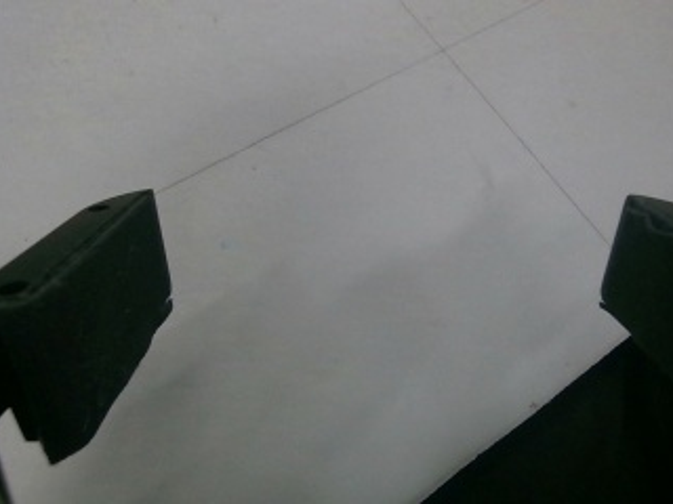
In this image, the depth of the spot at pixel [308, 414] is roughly 4.5 in.
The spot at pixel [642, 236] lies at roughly 2.4 in from the camera.
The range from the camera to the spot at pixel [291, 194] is 5.3 in.
